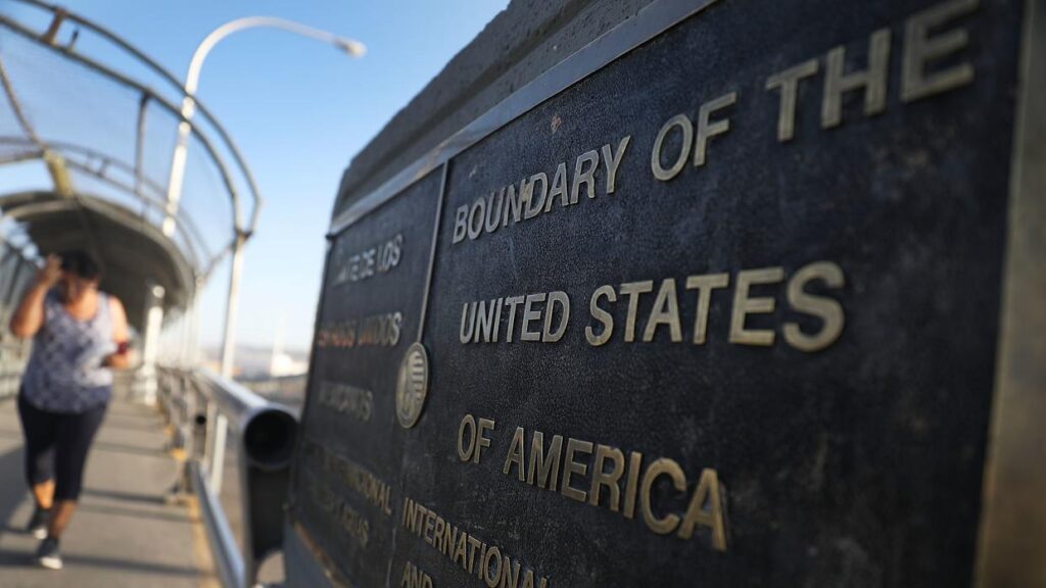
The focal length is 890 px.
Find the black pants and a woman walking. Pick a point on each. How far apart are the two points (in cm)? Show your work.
Black pants: at (57, 446), depth ≈ 424.2 cm
Woman walking: at (63, 386), depth ≈ 420.3 cm
Gap in the image plane ≈ 29.3 cm
Depth gap = 424.2 − 420.3 = 3.9 cm
Total distance = √(gap in the image plane² + depth gap²) = √(29.3² + 3.9²) = 29.6 cm
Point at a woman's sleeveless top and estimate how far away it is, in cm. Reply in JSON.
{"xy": [70, 359], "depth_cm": 422.8}
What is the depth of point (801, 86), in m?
1.699
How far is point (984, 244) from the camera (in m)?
1.511
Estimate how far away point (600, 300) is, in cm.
195.8
